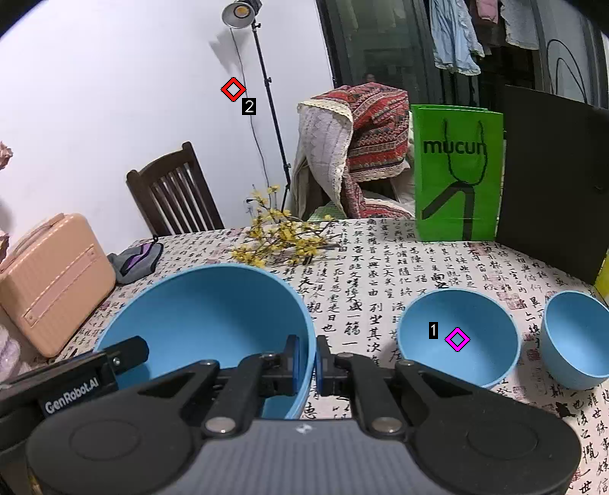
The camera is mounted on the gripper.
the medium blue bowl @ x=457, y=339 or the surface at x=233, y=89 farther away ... the surface at x=233, y=89
